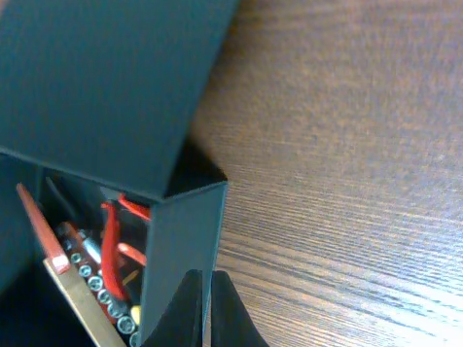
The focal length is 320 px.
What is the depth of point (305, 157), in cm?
19.3
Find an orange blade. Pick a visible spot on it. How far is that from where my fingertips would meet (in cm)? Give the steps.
Where the fingertips would meet: at (205, 286), depth ≈ 9.5 cm
Orange blade: at (46, 235), depth ≈ 23.8 cm
Ahead = object depth - fingertip depth = 23.8 - 9.5 = 14.3 cm
Right of the fingertips ≈ -12.1 cm
Down from the fingertips ≈ 1.4 cm
Total distance = √(ahead² + right² + down²) = √(14.3² + (-12.1)² + 1.4²) = 18.8 cm
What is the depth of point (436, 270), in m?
0.169
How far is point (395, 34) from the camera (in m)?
0.165
